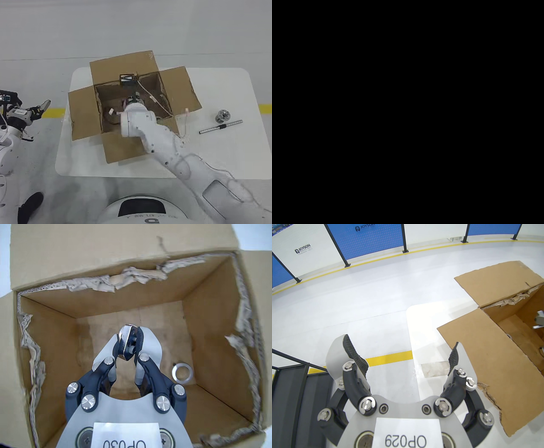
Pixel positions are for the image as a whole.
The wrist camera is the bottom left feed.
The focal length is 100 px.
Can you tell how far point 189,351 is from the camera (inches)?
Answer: 21 in
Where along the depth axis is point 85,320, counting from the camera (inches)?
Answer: 23 in
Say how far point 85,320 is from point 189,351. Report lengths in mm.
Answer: 601 mm
